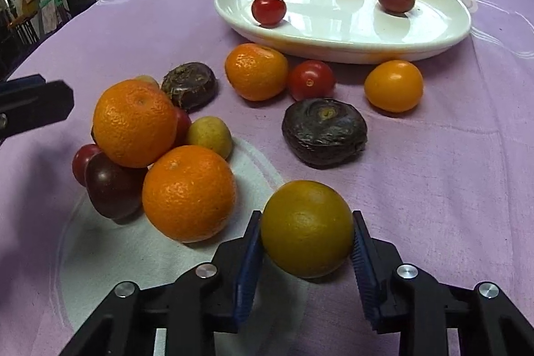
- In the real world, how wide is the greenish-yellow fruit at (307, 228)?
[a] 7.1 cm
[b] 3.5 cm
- b
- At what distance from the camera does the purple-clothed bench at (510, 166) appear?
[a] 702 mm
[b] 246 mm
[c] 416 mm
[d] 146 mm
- d
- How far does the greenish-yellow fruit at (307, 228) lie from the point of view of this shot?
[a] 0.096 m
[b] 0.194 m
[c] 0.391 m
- a
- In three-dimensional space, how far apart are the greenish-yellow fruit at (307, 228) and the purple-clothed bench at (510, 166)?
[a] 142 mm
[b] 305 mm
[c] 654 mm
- a
